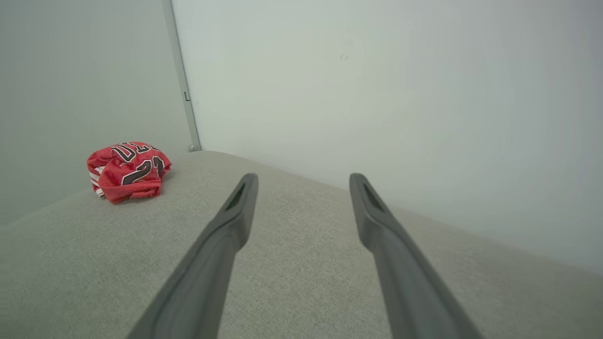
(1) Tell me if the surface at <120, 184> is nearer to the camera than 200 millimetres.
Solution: No
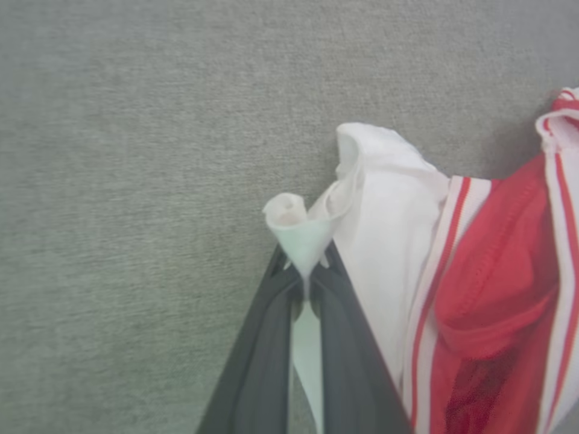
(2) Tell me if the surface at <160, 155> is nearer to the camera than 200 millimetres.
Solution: Yes
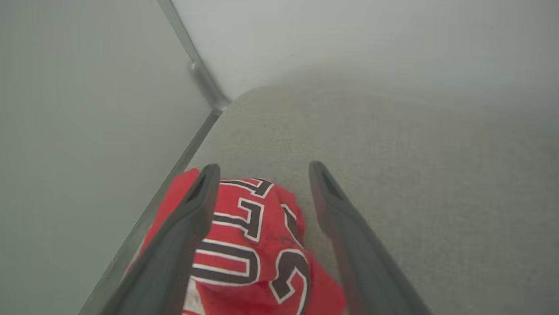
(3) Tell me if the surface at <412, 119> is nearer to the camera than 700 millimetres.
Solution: Yes
